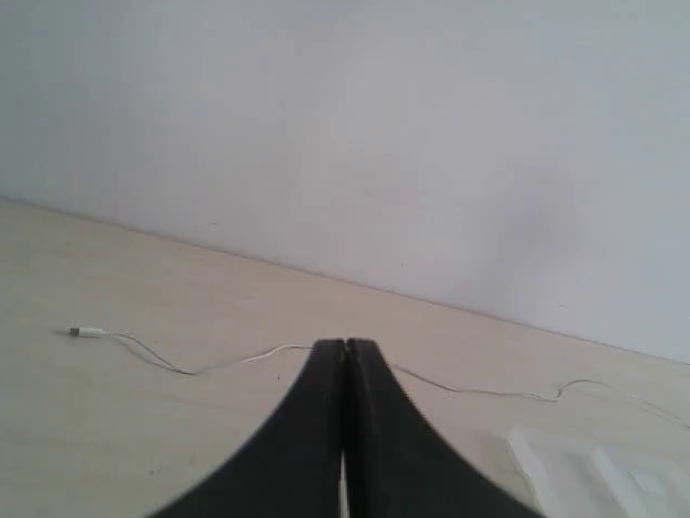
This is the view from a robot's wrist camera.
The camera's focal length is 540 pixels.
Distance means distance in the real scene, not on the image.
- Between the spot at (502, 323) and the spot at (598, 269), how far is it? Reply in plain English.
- About 15.1cm apart.
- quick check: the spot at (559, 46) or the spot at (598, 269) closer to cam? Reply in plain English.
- That's the spot at (559, 46).
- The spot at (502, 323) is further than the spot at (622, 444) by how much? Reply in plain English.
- The spot at (502, 323) sits 19.1cm further back.
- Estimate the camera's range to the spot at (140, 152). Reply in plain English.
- That's 62.9cm.
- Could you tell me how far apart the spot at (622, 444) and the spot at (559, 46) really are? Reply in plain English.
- Just about 43.7cm.
